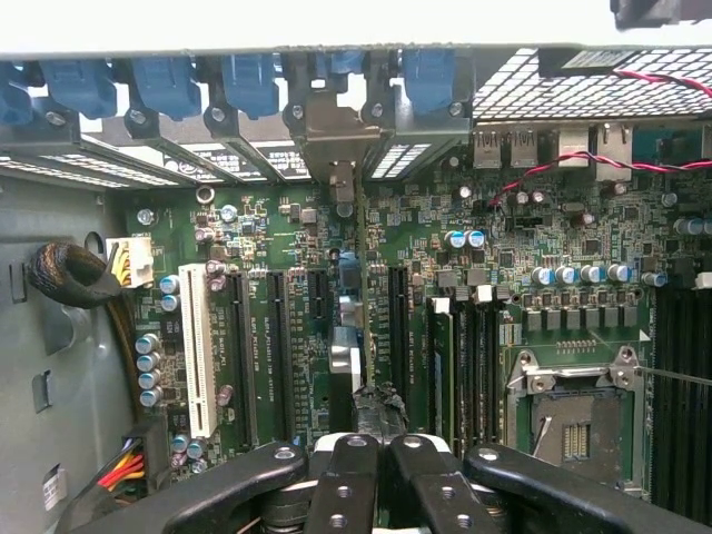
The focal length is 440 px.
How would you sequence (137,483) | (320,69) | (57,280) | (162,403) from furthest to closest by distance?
(162,403)
(137,483)
(57,280)
(320,69)

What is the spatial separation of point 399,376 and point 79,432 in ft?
0.486

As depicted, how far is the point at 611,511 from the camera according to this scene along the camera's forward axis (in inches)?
3.11

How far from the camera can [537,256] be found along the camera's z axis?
0.228 meters

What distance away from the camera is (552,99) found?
0.157 metres

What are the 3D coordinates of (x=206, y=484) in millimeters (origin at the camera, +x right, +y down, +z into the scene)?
(-30, 42, 87)

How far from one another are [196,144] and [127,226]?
0.117 m

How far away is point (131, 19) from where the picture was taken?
70 mm

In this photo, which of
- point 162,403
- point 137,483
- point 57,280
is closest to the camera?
point 57,280

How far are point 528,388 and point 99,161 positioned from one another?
0.219m

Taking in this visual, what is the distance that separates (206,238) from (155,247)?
0.027 meters

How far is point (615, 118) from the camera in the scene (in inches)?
7.44

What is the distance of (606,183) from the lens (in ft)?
0.737

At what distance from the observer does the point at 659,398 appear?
0.237 meters

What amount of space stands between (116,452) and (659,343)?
285mm

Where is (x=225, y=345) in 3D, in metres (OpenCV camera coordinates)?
(-0.067, 0.038, 0.225)

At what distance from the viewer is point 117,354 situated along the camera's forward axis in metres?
0.217

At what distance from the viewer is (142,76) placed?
0.096m

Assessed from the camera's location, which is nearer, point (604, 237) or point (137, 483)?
point (137, 483)

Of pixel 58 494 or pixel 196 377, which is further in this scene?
pixel 196 377

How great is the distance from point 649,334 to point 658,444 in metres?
0.062

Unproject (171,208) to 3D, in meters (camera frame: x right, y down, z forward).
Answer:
(-0.092, -0.032, 0.219)

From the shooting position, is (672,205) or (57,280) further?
(672,205)
